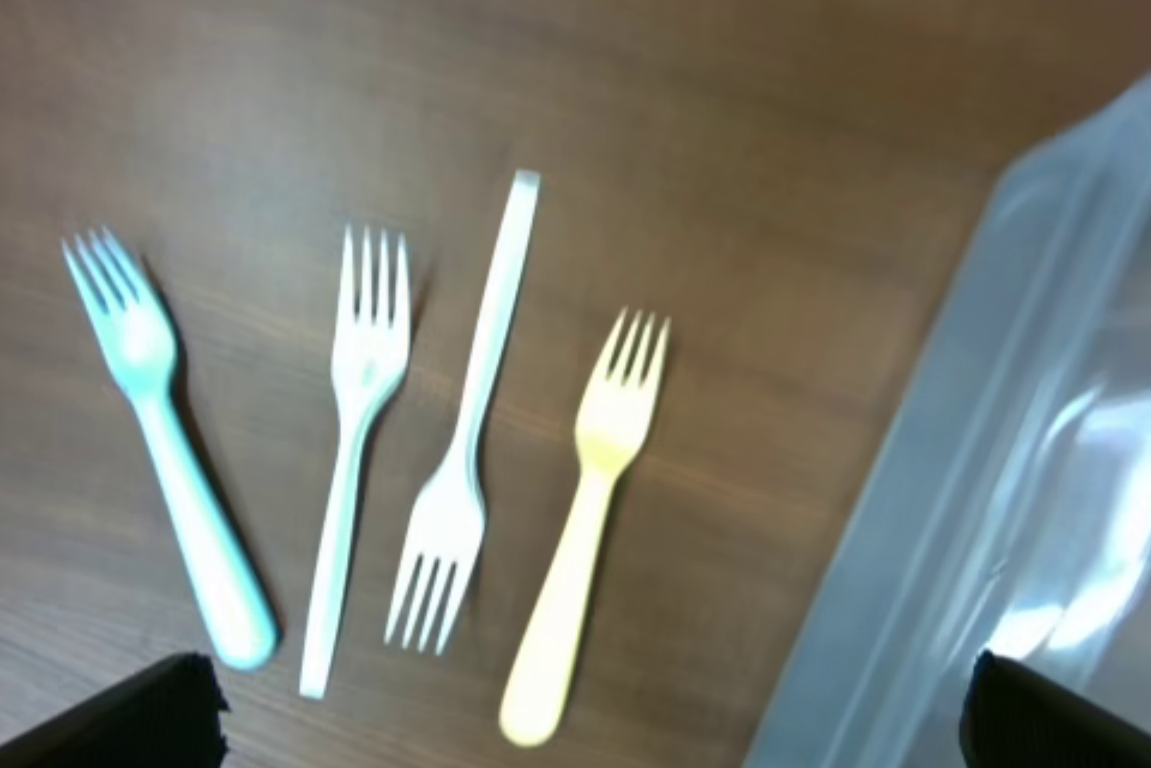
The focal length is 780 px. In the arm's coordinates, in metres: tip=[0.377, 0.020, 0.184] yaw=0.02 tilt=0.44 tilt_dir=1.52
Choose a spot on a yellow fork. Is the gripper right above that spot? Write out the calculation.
Yellow fork: at (624, 382)
Where the gripper would land: (575, 504)
Gap right in the image ≈ 0.017 m
Gap up in the image ≈ 0.044 m
Image right, in the arm's axes = (cos(yaw), sin(yaw)) = (cos(0.02), sin(0.02)) = (1.000, 0.020)
Image up, in the arm's axes = (-sin(yaw), cos(yaw)) = (-0.020, 1.000)
Move = gap right × image right + gap up × image up = 0.017 × (1.000, 0.020) + 0.044 × (-0.020, 1.000) = (0.016, 0.044) m
Target = tip + move = (0.377, 0.020) + (0.016, 0.044) = (0.393, 0.064) m
Distance to move = √(0.016² + 0.044²) = 0.047 m
Lined up (within 0.02 m)? 0.047 ≥ 0.02, so no
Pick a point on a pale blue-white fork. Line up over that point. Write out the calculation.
Pale blue-white fork: at (123, 306)
Where the gripper would land: (575, 504)
Gap right in the image ≈ -0.162 m
Gap up in the image ≈ 0.070 m
Image right, in the arm's axes = (cos(yaw), sin(yaw)) = (cos(0.02), sin(0.02)) = (1.000, 0.020)
Image up, in the arm's axes = (-sin(yaw), cos(yaw)) = (-0.020, 1.000)
Move = gap right × image right + gap up × image up = -0.162 × (1.000, 0.020) + 0.070 × (-0.020, 1.000) = (-0.163, 0.067) m
Target = tip + move = (0.377, 0.020) + (-0.163, 0.067) = (0.214, 0.087) m
Distance to move = √((-0.163)² + 0.067²) = 0.176 m
Lined up to begin with (within 0.02 m)? 0.176 ≥ 0.02, so no
